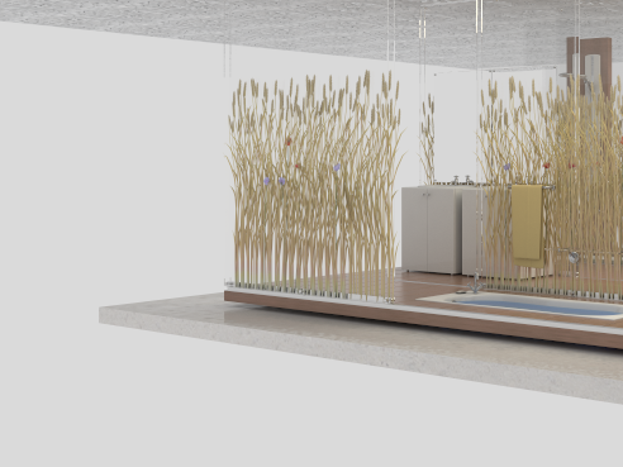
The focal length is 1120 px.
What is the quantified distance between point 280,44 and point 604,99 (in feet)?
8.48

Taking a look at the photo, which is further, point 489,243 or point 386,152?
point 489,243

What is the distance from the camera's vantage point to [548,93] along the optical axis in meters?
8.63

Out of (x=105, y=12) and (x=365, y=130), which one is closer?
(x=365, y=130)

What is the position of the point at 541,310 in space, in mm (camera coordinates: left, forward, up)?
(-1681, 8161, -568)

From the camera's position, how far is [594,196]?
840 centimetres

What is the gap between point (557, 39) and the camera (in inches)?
336

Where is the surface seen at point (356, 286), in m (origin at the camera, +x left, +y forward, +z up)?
(-0.34, 8.47, -0.40)

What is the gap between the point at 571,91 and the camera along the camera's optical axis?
8480mm

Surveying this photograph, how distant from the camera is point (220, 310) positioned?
929 centimetres

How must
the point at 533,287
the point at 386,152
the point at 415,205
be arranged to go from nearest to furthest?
1. the point at 386,152
2. the point at 533,287
3. the point at 415,205

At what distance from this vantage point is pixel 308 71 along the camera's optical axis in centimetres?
871

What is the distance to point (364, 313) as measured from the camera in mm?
8454

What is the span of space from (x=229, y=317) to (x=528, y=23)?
330 cm

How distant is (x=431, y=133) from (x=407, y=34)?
185 inches

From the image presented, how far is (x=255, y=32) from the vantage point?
9116 millimetres

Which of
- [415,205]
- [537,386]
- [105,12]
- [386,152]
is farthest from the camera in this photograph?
[105,12]

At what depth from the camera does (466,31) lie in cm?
1068

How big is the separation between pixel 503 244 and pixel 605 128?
1323mm

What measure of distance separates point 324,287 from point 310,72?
1.67 m

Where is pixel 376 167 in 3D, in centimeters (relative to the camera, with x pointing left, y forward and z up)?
(-48, 827, 49)

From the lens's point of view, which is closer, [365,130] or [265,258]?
[365,130]

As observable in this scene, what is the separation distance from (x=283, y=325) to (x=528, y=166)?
2.31 m
